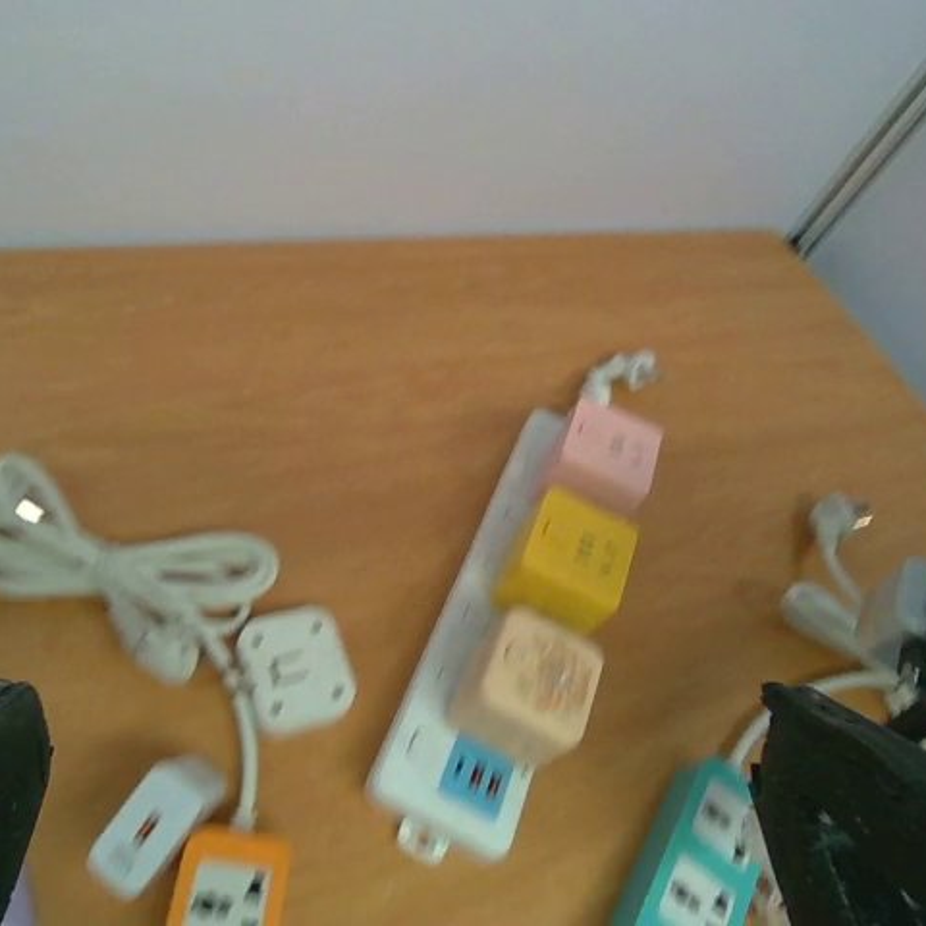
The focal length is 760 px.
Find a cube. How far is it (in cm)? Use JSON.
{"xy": [523, 695], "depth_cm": 36.5}
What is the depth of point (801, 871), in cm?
8.2
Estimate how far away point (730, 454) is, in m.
0.63
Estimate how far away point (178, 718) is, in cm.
40.6
